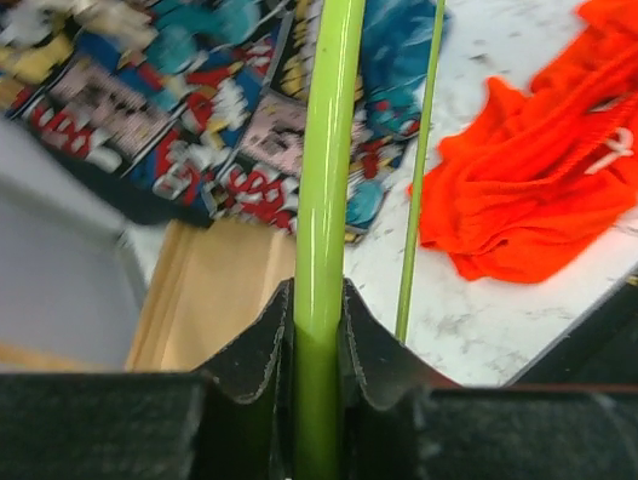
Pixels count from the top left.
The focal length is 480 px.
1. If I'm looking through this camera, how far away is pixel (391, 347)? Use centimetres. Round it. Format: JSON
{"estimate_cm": 9}
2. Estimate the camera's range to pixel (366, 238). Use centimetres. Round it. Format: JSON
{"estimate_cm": 59}
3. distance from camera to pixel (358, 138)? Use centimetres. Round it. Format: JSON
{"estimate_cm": 61}
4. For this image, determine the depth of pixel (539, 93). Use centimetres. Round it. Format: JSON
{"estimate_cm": 49}
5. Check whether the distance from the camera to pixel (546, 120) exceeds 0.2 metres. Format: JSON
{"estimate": true}
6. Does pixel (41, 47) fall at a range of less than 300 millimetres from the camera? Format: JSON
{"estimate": false}
